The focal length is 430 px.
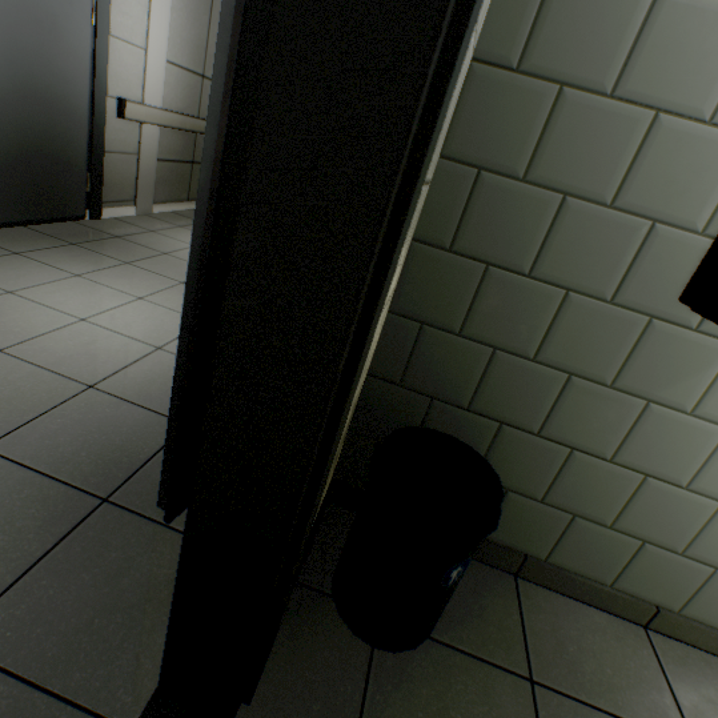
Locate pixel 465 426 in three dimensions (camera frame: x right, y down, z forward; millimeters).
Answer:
(380, 237, 1545)

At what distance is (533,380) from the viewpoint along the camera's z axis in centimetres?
143

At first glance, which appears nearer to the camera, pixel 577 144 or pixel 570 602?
pixel 577 144

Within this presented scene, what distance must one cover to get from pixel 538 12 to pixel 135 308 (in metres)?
2.63

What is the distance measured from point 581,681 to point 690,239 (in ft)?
4.58

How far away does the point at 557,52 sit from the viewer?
3.52ft

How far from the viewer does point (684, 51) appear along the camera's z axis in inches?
40.3

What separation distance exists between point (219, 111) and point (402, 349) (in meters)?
0.89

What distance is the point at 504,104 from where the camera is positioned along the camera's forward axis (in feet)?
3.74

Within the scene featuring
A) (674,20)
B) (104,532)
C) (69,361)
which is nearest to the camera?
(674,20)

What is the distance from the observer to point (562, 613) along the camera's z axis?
164 centimetres

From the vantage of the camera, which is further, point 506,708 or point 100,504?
point 100,504

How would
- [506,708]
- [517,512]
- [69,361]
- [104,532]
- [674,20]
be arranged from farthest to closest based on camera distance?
[69,361] > [517,512] > [104,532] > [506,708] > [674,20]

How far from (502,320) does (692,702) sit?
4.60 ft

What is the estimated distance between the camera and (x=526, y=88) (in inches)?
44.0

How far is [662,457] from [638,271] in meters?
0.64

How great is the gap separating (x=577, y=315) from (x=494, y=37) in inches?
31.9

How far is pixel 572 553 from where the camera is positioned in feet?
5.43

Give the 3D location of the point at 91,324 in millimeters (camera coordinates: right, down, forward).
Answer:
(-1554, -208, 2440)

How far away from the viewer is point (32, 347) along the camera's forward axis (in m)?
2.10

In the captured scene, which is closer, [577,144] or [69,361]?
[577,144]

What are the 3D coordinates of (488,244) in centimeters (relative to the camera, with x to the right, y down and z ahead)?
(39, -35, 129)

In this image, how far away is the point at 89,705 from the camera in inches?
40.2
